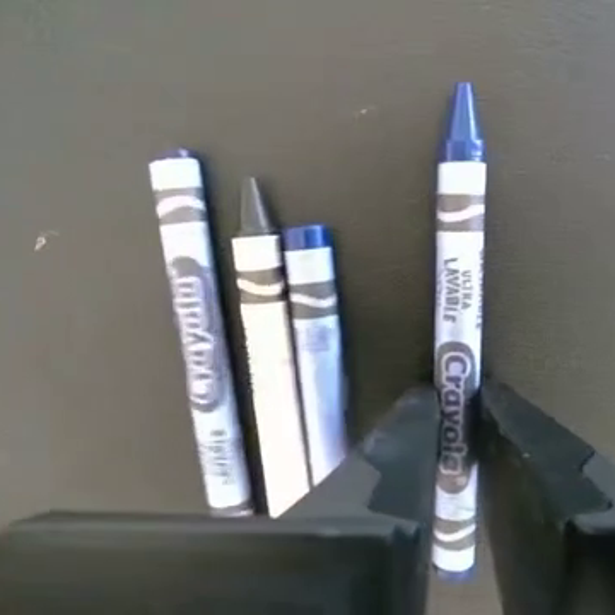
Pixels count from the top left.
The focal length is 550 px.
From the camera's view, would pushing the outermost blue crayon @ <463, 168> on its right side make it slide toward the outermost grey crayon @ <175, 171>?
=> Yes.
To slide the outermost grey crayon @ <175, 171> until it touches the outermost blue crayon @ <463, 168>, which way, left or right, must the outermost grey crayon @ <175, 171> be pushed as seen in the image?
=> Right.
